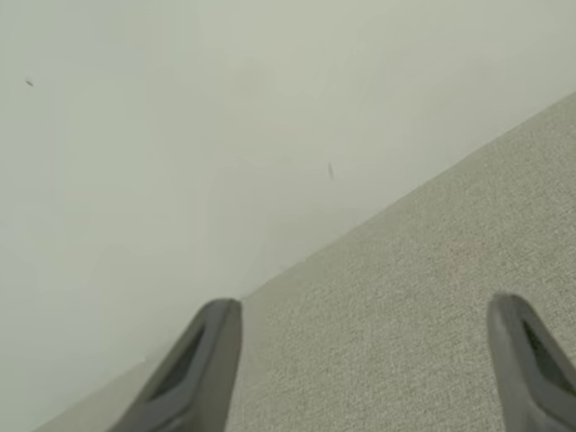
Operator: Is point (4,8) less than 40 cm from the camera?
Options: Yes | No
Robot: No
Operator: Is it the case that point (504,93) is closer to the camera than point (28,367)?
Options: Yes | No
Robot: Yes
Operator: How far apart, point to point, are point (395,102) and point (4,8)?
Options: 58.2 cm | 37.4 cm | 24.0 cm | 90.7 cm
Robot: 37.4 cm
Operator: Is point (395,102) less than 78 cm from the camera?
Options: No | Yes
Robot: Yes
Operator: Which of point (68,416) and point (478,413) is the camera farther from?
Options: point (68,416) | point (478,413)
Robot: point (68,416)
Operator: Estimate the camera's range to point (218,236).
Options: 70.5 cm | 547.7 cm | 139.6 cm | 276.5 cm
Robot: 70.5 cm
Operator: Could you work out the distance between point (68,416) and point (478,413)?
Options: 28.2 cm | 45.7 cm
Robot: 45.7 cm
